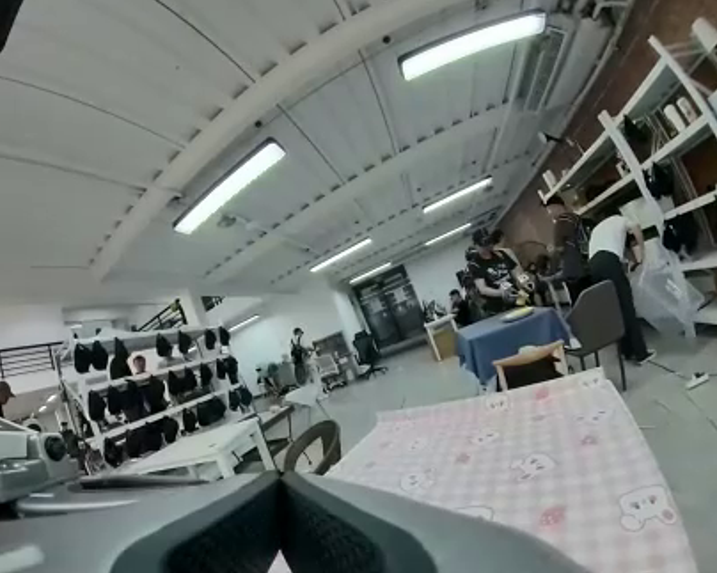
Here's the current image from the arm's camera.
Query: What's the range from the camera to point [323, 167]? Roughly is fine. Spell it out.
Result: two hundred ninety-four centimetres
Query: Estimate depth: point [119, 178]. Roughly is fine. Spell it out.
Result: one hundred fifty-six centimetres
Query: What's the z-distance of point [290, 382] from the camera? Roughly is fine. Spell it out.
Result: four hundred eighty centimetres
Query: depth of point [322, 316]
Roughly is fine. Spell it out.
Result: five hundred nine centimetres
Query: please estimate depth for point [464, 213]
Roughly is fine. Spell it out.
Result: five hundred eighty-eight centimetres
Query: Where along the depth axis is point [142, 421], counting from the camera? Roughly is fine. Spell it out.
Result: one hundred sixty-seven centimetres
